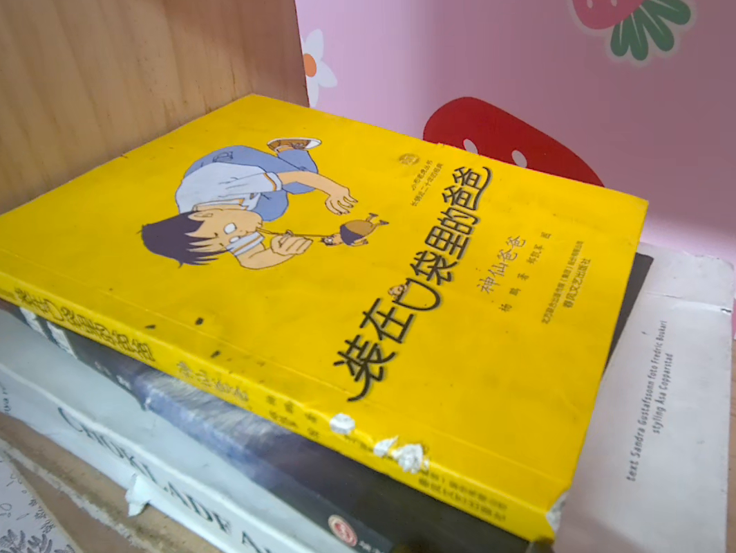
depth check: the surface at <87, 110> beyond the dark book seen at <258, 434>?
yes
What's the straight distance from the white book seen at <660, 405> over to the dark book seen at <258, 434>?
0.12m or so.
What's the z-distance of the white book seen at <660, 405> from the camera?
Roughly 0.13m from the viewpoint.
How far from the camera would you say the surface at <27, 210> is?
0.19m from the camera.
What distance is the surface at <625, 527> from the camera at?
0.10m from the camera.
When you look at this photo, can you tell me which of the two, the surface at <666, 525> or the surface at <79, 454>, is positioned farther away from the camera that took it?
I'd go with the surface at <79, 454>.
